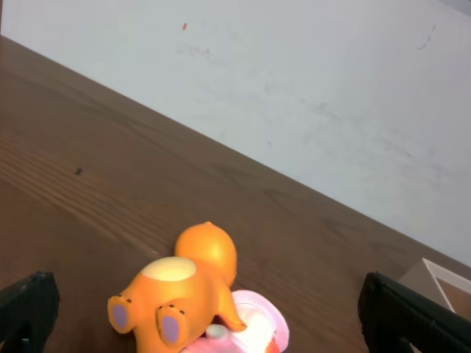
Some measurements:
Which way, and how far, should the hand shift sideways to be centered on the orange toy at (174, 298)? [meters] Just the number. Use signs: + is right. -0.019
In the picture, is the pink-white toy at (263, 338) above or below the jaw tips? Below.
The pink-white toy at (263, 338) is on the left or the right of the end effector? right
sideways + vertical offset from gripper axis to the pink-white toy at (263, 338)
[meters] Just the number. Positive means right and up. (0.045, -0.140)
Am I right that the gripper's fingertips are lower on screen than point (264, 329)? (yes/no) No.
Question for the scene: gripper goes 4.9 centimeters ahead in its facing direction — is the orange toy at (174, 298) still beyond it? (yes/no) Yes.
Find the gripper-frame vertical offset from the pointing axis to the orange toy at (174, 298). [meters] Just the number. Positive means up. -0.094
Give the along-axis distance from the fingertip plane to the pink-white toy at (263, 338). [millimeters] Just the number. 88
